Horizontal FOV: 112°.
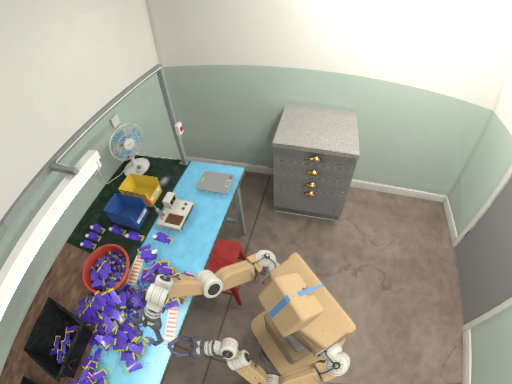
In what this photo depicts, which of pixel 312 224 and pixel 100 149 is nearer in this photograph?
pixel 100 149

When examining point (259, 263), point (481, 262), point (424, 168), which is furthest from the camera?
point (424, 168)

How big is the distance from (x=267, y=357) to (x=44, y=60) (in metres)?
2.333

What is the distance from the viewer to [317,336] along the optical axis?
85.5 cm

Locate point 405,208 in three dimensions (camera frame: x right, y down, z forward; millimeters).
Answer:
(1532, 169, 2374)

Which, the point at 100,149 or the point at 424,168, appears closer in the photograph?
the point at 100,149

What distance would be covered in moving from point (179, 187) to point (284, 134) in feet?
2.668

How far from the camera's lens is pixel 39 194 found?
1.171m

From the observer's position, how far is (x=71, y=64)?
47.28 inches

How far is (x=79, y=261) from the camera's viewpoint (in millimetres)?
1297

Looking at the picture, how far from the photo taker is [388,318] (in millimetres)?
1675

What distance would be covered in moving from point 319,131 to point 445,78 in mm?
1143

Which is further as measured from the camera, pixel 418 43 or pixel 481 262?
pixel 481 262

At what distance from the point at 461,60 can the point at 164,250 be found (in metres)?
2.436

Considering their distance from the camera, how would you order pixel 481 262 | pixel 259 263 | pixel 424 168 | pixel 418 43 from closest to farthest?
1. pixel 259 263
2. pixel 418 43
3. pixel 481 262
4. pixel 424 168

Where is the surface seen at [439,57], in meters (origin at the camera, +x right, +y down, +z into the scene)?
(1.364, -1.000, 1.423)

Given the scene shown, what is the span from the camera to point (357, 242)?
2.165 metres

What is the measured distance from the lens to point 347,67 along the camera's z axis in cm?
174.5

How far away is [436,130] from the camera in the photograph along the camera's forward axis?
6.107 feet

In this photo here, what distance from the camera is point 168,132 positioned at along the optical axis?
2520 millimetres

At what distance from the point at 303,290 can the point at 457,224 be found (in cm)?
217.5

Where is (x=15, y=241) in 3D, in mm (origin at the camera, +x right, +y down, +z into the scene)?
(-1354, 279, 1009)

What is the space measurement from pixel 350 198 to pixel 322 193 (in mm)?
638
